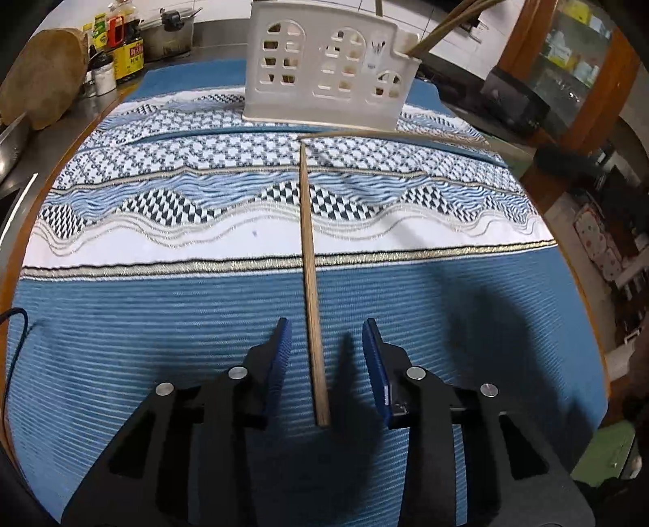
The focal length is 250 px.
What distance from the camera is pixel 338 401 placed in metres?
0.12

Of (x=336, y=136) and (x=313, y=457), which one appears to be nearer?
(x=313, y=457)

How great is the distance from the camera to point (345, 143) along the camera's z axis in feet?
0.83

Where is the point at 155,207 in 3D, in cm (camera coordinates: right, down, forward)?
(-13.7, -4.3, 16.1)

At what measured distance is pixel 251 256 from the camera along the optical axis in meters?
0.16

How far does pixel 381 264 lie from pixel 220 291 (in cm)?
11.0

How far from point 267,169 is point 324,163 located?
54 millimetres

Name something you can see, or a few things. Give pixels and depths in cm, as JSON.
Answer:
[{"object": "patterned blue-and-white cloth", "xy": [162, 292], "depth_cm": 13.1}]

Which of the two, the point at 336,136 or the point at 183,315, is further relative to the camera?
the point at 336,136

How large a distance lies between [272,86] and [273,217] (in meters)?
0.16

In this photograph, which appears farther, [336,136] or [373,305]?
[336,136]

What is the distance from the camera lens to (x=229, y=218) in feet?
0.56

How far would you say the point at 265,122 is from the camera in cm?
24.2

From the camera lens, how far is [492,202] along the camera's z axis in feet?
0.85

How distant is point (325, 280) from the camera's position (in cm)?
16.0

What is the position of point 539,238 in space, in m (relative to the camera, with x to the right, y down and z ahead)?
(0.302, -0.033, 0.260)

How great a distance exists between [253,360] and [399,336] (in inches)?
3.83

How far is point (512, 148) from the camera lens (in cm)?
73.3
